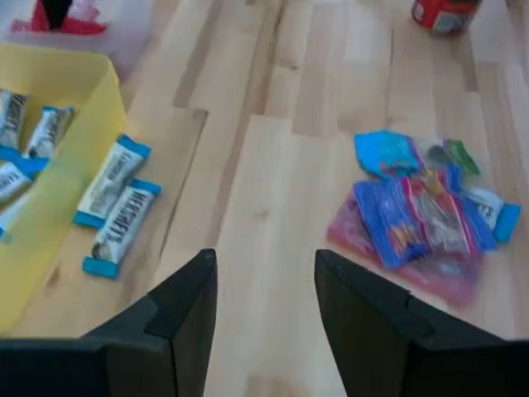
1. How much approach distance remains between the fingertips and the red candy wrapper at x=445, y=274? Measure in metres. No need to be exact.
0.14 metres
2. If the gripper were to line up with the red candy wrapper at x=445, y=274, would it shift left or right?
Right
